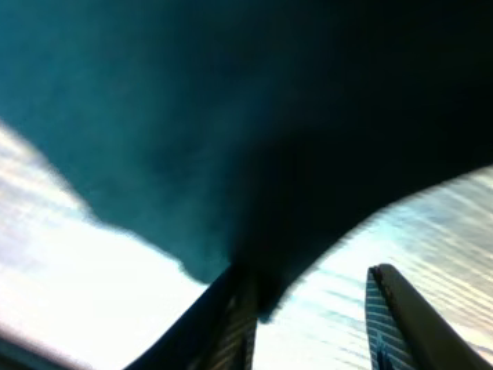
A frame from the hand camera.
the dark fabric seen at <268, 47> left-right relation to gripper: Left.
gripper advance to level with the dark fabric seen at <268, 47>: 4.2 cm.
